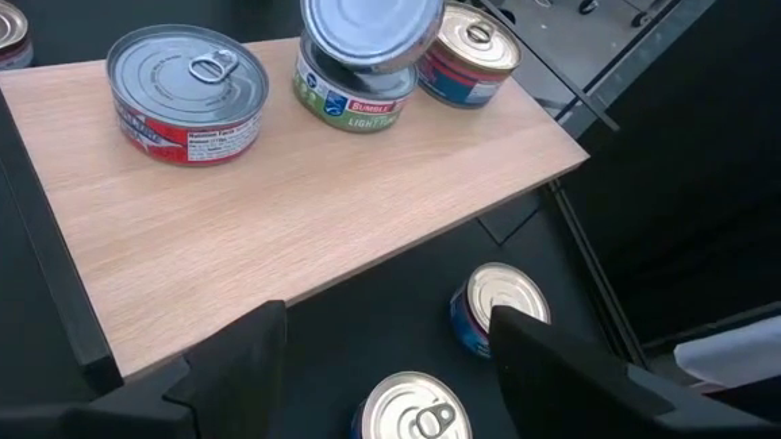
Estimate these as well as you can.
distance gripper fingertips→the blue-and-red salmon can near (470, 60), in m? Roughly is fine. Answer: about 0.28 meters
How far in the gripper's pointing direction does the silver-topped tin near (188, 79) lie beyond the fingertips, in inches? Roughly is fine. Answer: about 7 inches
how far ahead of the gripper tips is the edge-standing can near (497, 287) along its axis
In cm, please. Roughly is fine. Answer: about 27 centimeters
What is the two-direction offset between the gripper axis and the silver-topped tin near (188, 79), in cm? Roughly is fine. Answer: left by 10 centimeters, then up by 6 centimeters
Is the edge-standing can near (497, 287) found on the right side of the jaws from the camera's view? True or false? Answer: true
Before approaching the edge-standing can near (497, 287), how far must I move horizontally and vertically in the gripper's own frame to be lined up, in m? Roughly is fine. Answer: right by 0.13 meters, then down by 0.12 meters
